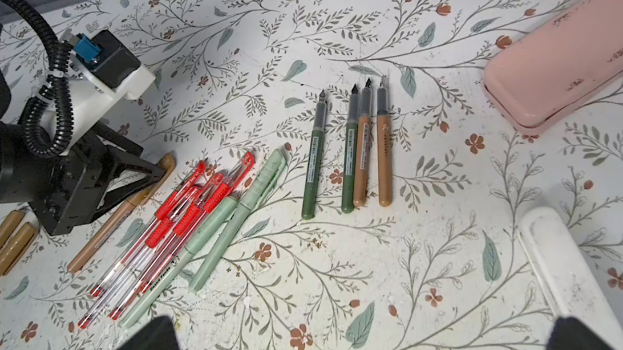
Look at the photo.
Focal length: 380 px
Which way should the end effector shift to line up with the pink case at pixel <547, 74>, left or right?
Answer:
Right, no doubt.
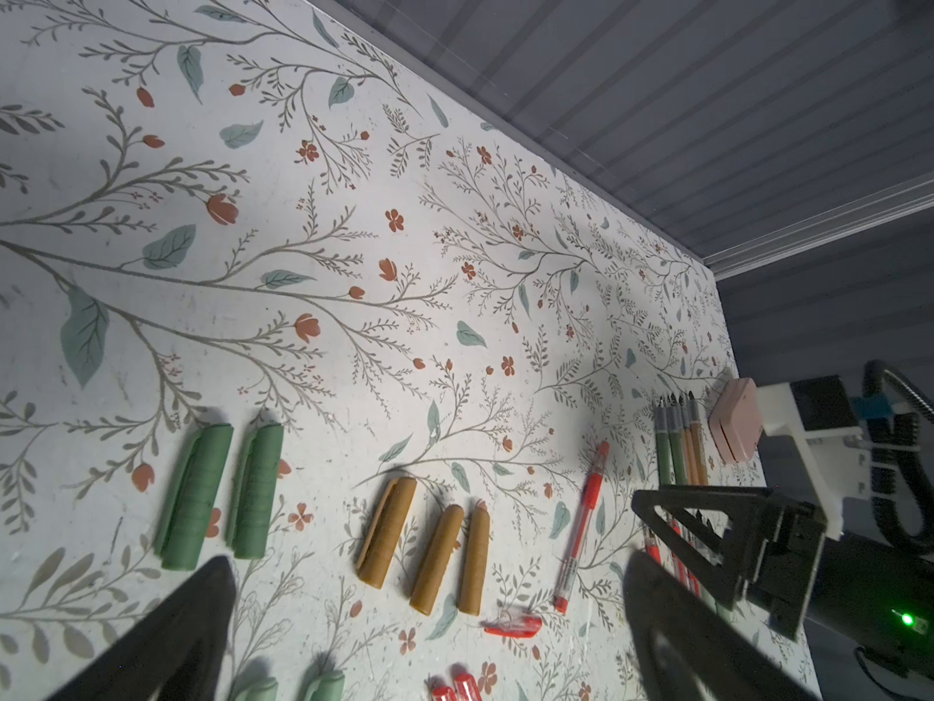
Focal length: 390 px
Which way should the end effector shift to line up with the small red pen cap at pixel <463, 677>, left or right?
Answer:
Right, no doubt.
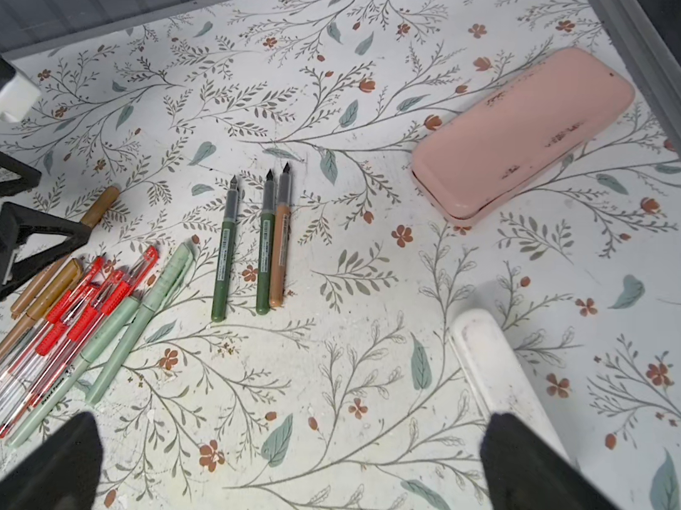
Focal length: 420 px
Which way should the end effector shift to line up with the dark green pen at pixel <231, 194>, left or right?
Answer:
Left, no doubt.
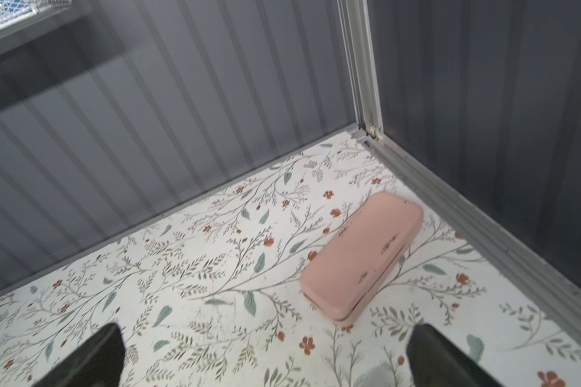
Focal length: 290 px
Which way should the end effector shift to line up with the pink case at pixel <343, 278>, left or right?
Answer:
Right, no doubt.
